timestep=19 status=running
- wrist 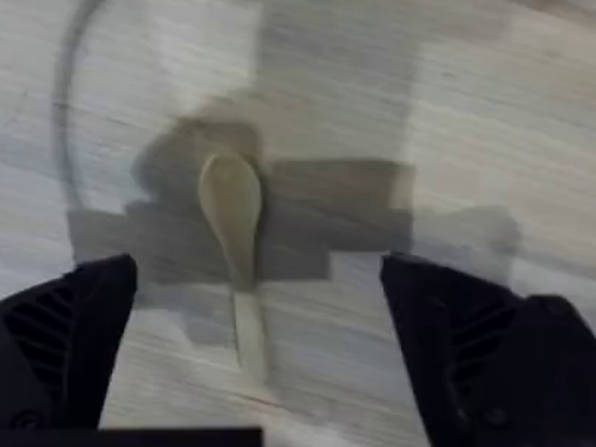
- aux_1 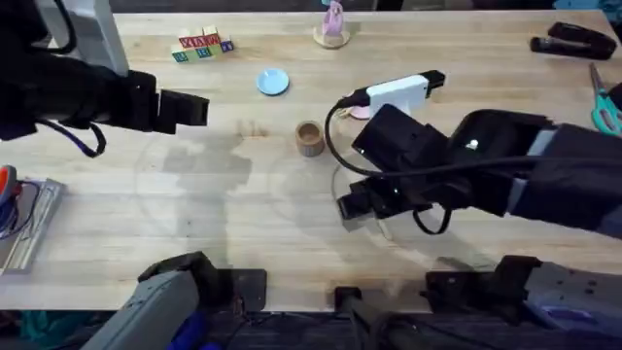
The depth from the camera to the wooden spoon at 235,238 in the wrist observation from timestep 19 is 224 millimetres.
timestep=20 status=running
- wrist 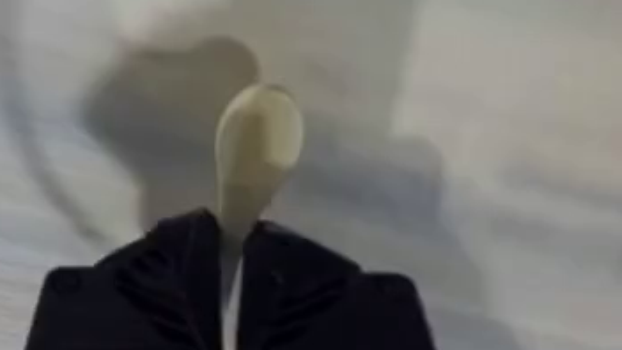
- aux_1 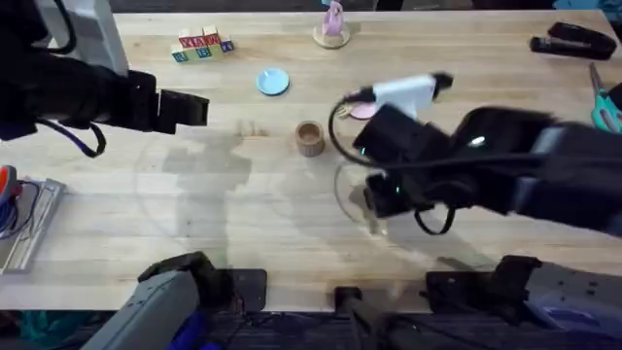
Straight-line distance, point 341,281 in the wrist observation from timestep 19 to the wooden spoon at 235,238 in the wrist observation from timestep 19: 51 millimetres.
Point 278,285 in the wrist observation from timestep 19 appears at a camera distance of 238 millimetres.
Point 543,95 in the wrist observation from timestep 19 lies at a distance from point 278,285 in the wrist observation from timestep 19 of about 129 millimetres.
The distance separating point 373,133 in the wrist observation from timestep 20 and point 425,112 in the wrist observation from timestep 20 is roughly 19 millimetres.
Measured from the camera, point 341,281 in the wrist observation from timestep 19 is 239 millimetres away.
